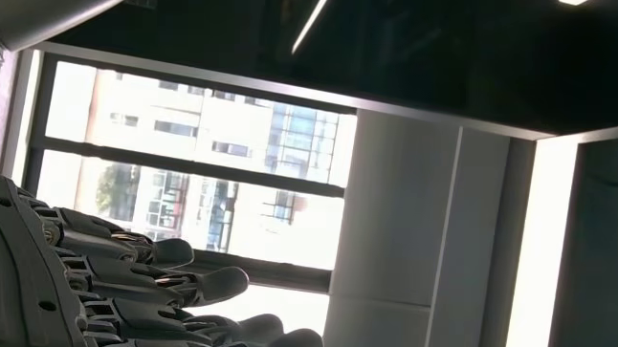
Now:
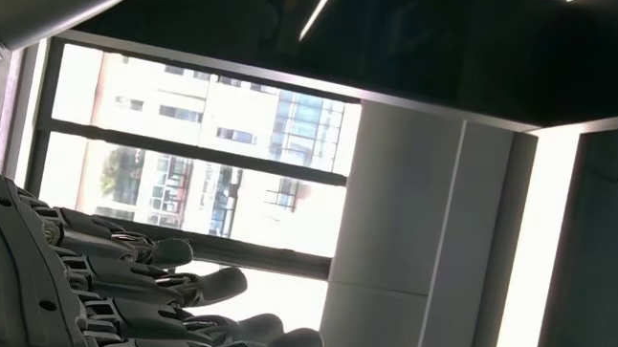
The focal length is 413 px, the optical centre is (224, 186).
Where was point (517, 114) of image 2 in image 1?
[524, 121]
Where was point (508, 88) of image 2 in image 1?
[514, 94]
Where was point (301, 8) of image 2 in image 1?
[294, 20]
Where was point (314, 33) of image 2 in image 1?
[308, 45]
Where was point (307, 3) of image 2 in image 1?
[300, 15]
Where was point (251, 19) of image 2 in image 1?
[245, 30]
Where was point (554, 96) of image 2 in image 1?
[561, 101]
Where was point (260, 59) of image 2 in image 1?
[256, 71]
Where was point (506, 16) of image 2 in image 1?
[508, 21]
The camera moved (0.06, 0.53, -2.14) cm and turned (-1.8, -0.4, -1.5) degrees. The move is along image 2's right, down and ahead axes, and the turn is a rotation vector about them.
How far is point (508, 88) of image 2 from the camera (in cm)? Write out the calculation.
In image 1: (514, 94)
Lens distortion: small
With the camera's turn undone = (514, 94) rotated by (1.8, 0.4, 1.5) degrees = (523, 88)
Shift in x = 523 − 508 = 15 px
Pixels from centre = 523 − 224 = 299 px
Depth = (focal length × move right − pixels from centre × move ahead) ÷ shift = (413 × 0.06 − 299 × (-2.14)) ÷ 15 = (24.78 − (-639.86)) ÷ 15 = 664.64 ÷ 15 = 44.3 cm
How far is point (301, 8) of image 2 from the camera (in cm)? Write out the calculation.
In image 1: (294, 20)
Lens distortion: small
With the camera's turn undone = (294, 20) rotated by (1.8, 0.4, 1.5) degrees = (302, 6)
Shift in y = 6 − 8 = -2 px, too small to triangulate
Depth ≈ 41.1 cm
